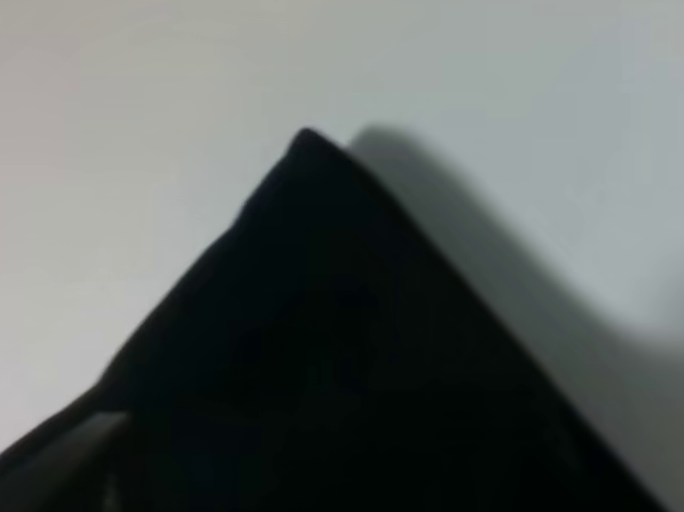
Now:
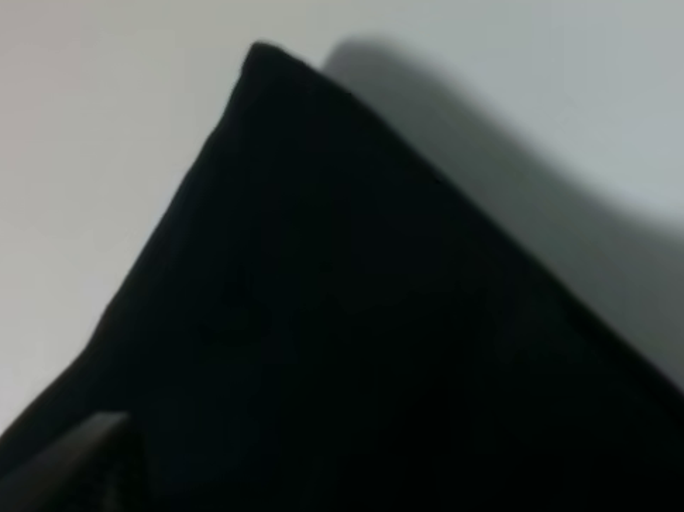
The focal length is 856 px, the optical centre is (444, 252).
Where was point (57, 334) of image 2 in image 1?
[72, 340]
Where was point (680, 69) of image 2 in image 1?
out of view
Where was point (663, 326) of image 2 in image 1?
[645, 422]
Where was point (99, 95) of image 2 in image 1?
[135, 118]
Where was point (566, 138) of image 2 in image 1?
[580, 245]
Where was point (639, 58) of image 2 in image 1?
[652, 187]
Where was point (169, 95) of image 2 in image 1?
[208, 132]
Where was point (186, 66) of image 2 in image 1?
[228, 109]
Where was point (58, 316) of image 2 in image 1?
[75, 323]
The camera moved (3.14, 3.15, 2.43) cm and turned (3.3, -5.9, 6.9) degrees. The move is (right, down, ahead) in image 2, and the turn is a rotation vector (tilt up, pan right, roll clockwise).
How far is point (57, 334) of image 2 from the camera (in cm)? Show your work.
Same point in image 1: (72, 340)
Lens distortion: small
Without the rotation = (72, 340) rotated by (-3.3, 5.9, -6.9) degrees = (185, 424)
Disparity in x = 185 − 57 = 128 px
Pixels from centre = 185 − 444 = -259 px
Depth = (focal length × move right − pixels from centre × move ahead) ÷ disparity = (856 × 3.14 − (-259) × 2.43) ÷ 128 = (2687.84 − (-629.37)) ÷ 128 = 3317.21 ÷ 128 = 25.9 cm
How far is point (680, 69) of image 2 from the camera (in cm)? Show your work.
Same point in image 1: out of view, so can't triangulate
Estimated depth ≈ 19.1 cm
